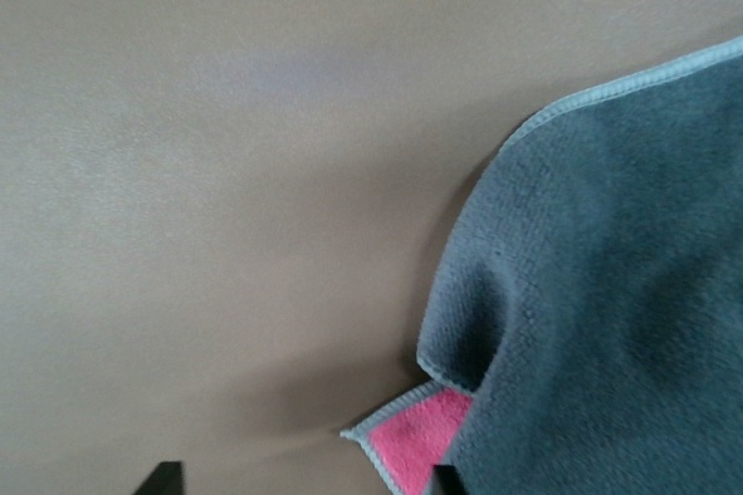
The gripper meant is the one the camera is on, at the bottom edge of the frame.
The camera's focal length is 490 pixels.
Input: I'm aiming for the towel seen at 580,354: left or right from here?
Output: right
